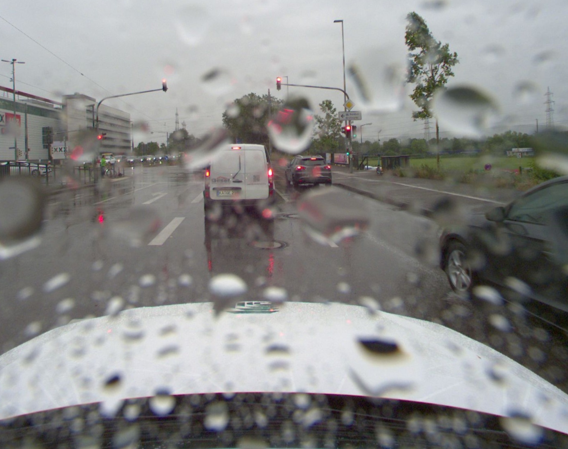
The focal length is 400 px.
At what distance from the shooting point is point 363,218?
91.3 feet

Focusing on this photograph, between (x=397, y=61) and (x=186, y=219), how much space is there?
20987mm

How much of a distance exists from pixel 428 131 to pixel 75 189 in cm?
2098

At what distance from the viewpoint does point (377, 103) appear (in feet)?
85.3

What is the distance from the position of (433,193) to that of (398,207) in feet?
7.83

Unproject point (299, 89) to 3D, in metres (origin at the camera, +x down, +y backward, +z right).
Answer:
(-9.08, -26.22, 1.06)

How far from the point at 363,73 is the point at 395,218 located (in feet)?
62.8

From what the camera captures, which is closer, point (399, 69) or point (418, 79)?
point (418, 79)

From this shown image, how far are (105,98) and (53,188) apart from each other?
10.7 metres

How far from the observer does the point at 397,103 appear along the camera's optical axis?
84.7 feet

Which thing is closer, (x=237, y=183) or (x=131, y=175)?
(x=237, y=183)

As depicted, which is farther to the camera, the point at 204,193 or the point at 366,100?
the point at 366,100

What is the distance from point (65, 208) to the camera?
18.2m

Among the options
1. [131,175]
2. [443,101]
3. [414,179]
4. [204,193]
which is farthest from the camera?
[131,175]

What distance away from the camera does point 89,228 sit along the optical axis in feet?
26.9

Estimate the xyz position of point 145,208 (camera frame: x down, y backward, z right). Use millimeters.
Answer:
(-442, -11142, -3990)

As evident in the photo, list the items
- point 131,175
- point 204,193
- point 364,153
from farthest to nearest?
point 131,175
point 364,153
point 204,193

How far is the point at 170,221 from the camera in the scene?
9.02 m

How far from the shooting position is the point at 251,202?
9.45m

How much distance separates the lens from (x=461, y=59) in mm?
19583

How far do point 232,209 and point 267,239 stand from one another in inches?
43.3

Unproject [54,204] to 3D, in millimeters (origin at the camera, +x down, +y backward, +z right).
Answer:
(-791, -16989, -10378)

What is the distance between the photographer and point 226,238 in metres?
9.44
